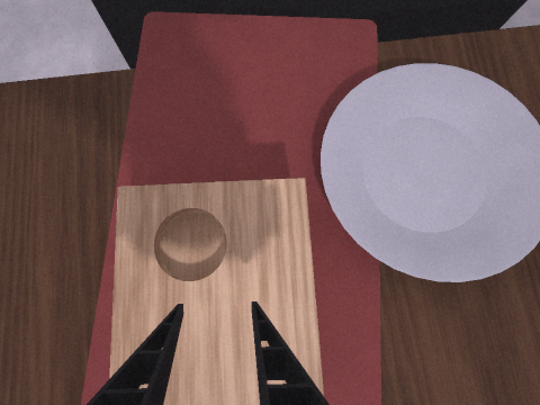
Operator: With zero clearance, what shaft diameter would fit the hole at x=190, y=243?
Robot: 4.4 cm
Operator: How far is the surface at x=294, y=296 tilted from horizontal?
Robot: 0°
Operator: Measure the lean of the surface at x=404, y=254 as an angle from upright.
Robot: 59°
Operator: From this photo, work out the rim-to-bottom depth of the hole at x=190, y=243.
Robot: 1.5 cm
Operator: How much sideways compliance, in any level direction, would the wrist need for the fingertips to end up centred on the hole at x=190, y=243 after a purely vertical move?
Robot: 4.0 cm
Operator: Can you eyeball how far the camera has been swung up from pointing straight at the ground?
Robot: 13°
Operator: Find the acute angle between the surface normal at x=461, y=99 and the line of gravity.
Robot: 31°
